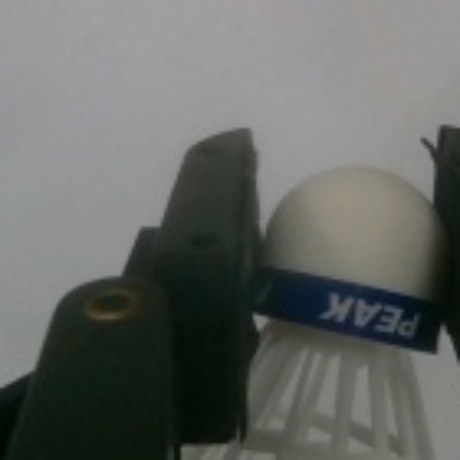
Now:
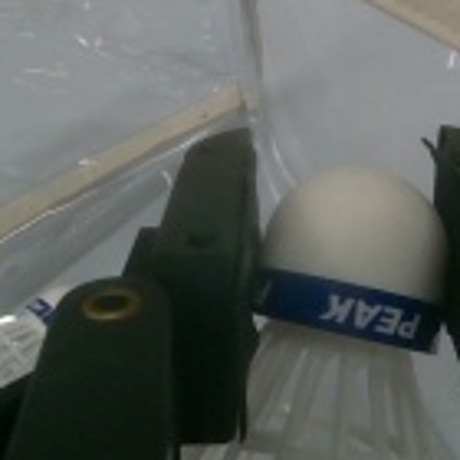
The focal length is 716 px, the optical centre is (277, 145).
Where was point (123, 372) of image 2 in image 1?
on the gripper
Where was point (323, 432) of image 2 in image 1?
moved
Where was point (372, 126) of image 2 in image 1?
out of view
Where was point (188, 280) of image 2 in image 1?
on the gripper
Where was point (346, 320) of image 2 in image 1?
moved
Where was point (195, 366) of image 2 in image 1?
on the gripper
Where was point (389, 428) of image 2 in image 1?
moved
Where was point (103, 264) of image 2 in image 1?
out of view
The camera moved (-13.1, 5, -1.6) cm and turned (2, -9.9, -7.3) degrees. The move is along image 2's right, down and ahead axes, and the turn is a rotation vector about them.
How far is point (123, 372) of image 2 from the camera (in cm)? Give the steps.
In image 1: it moves with the camera, so can't triangulate
Depth ≈ 6.2 cm
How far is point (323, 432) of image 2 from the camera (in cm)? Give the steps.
In image 1: it moved, so can't triangulate
Depth ≈ 8.7 cm
